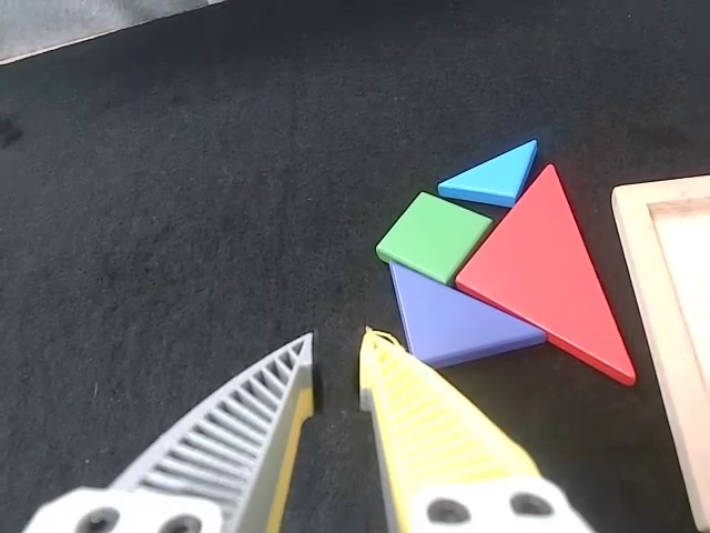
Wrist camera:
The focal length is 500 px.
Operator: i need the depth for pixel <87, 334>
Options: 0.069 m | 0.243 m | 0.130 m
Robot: 0.243 m
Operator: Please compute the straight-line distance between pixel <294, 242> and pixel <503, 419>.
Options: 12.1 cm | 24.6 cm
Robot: 12.1 cm
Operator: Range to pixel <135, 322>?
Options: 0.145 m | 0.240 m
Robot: 0.240 m
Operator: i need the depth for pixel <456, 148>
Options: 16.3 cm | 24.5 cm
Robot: 24.5 cm
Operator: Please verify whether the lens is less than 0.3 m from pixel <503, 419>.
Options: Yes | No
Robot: Yes
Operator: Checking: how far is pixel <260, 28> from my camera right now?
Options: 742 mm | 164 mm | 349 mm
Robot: 349 mm
